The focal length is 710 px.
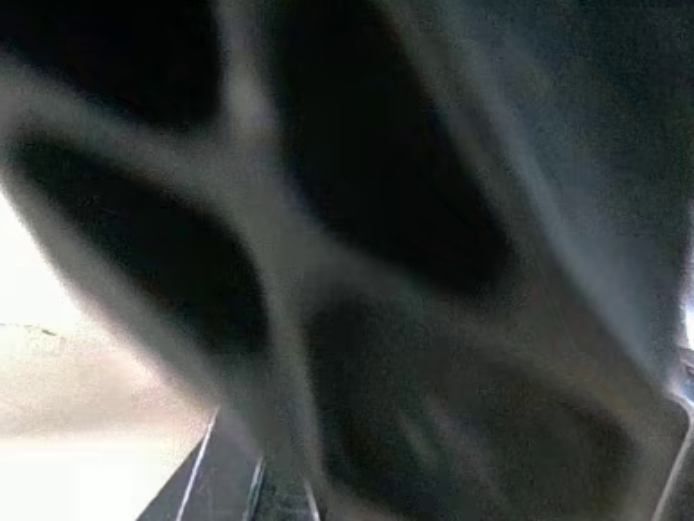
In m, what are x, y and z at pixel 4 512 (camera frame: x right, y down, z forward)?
(-0.047, 0.035, 0.100)

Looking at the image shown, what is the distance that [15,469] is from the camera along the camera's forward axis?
103 mm

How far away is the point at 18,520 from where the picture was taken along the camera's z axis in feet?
0.329

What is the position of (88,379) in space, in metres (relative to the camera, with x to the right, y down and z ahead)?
(-0.041, 0.019, 0.116)

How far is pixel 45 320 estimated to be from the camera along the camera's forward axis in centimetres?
11.7

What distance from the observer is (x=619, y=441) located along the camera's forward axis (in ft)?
0.216

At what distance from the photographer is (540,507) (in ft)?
0.228

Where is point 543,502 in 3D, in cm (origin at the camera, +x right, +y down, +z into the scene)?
(2.0, 2.5, 6.9)

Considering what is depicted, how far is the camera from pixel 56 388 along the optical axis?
0.113 metres

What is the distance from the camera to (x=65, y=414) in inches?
4.39

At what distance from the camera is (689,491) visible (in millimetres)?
67

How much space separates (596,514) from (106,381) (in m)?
0.080

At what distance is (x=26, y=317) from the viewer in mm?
116
